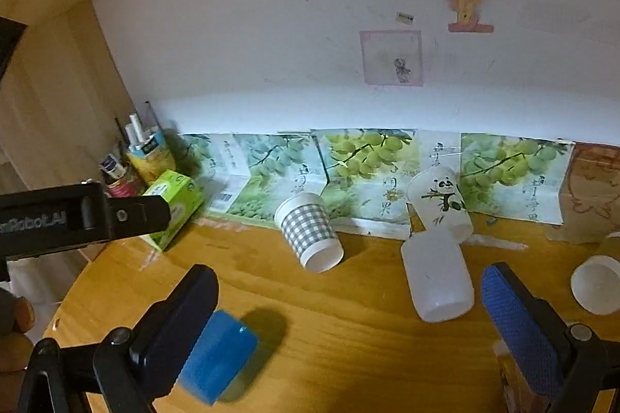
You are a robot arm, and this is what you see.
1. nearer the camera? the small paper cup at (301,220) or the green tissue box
small paper cup
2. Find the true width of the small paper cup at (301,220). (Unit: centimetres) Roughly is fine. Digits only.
5
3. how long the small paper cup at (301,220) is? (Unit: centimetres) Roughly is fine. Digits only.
10
